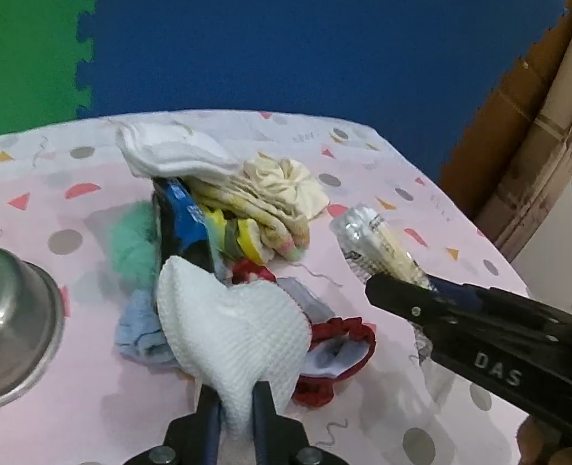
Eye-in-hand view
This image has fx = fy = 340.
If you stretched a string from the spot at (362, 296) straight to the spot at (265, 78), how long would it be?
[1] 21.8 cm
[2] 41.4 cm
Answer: [2] 41.4 cm
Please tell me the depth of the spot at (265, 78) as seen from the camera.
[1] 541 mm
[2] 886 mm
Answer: [1] 541 mm
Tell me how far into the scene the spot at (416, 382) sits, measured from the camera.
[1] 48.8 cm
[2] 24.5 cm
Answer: [2] 24.5 cm
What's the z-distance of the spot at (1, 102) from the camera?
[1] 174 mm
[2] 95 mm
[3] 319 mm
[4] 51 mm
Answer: [3] 319 mm
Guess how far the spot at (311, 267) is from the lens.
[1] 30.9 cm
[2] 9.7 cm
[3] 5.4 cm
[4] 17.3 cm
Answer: [1] 30.9 cm
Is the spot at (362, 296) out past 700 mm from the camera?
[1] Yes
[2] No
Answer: [2] No
